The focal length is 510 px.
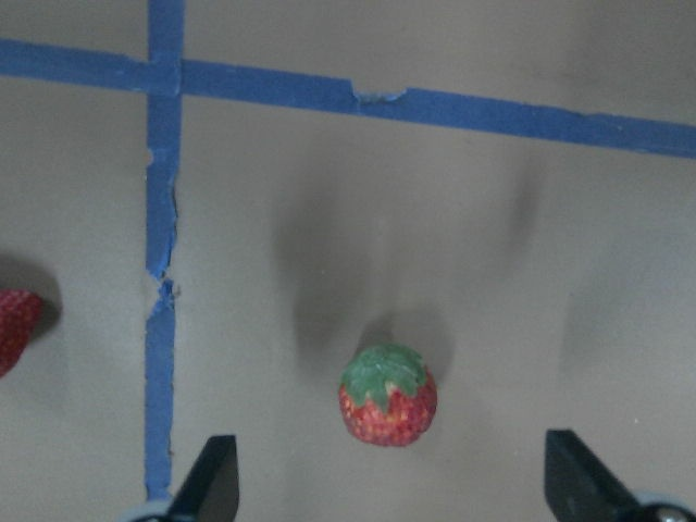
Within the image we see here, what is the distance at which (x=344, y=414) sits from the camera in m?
0.16

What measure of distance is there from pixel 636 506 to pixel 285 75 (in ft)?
0.46

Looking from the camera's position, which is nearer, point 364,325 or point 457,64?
point 457,64

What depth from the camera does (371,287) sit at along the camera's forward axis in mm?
169

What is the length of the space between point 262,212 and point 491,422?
11.3 centimetres

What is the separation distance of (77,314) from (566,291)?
0.17 metres

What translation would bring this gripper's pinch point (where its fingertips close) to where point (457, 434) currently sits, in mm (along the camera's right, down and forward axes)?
(28, 7, 29)

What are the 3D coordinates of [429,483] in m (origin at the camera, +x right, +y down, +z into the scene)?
(0.031, 0.086, 0.196)

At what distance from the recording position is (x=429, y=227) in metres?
0.16

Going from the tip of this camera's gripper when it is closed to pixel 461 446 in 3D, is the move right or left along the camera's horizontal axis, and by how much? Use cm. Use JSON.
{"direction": "right", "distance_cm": 3.0}

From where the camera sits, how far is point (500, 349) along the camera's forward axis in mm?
178

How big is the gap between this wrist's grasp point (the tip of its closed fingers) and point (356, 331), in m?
0.04

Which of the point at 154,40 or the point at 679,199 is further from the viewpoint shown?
the point at 679,199

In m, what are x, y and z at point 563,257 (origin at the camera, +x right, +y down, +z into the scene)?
(0.071, -0.002, 0.168)

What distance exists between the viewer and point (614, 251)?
0.553 feet

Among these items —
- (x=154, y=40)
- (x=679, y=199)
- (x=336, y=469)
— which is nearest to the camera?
(x=154, y=40)

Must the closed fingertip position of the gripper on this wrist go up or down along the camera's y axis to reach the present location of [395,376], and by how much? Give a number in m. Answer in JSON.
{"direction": "up", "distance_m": 0.023}

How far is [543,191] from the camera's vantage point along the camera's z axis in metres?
0.16

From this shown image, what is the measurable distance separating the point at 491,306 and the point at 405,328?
3.0cm

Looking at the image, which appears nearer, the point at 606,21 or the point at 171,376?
the point at 606,21

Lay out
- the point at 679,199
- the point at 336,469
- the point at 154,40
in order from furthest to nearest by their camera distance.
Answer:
the point at 336,469
the point at 679,199
the point at 154,40

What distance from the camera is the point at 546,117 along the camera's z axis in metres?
0.15

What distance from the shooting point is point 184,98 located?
0.15 m

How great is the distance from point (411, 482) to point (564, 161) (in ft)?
0.43

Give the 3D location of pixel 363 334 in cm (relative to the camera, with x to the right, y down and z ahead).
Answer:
(0.5, 2.5, 17.5)

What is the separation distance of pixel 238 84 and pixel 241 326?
7.8 centimetres

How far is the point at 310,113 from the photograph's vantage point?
15.1cm
